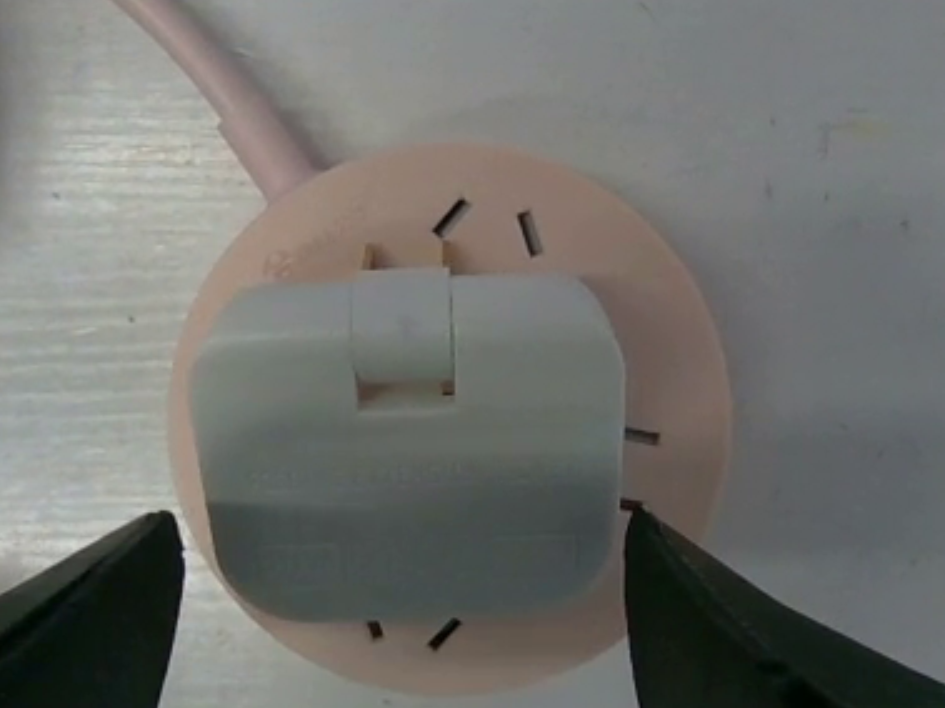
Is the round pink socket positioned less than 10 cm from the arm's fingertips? Yep
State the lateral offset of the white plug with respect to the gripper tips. 0.2 cm to the right.
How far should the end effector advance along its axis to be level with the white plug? The white plug is 0.9 cm ahead.
